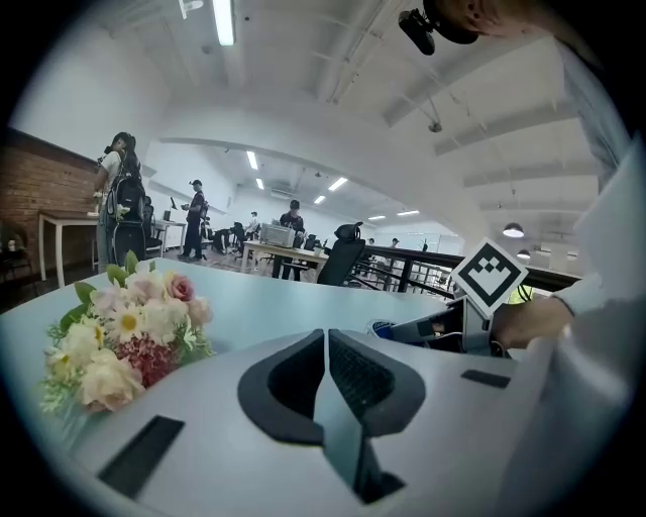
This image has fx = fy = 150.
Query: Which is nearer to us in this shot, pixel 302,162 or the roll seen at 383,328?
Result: roll seen at 383,328
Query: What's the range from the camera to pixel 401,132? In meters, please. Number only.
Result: 2.44
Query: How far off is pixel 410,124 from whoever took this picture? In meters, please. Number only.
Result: 2.17
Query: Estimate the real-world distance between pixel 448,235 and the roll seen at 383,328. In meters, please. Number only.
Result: 5.41
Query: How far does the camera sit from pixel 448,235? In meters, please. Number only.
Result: 3.97
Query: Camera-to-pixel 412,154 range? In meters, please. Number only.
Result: 2.62
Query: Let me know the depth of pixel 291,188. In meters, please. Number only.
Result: 5.36
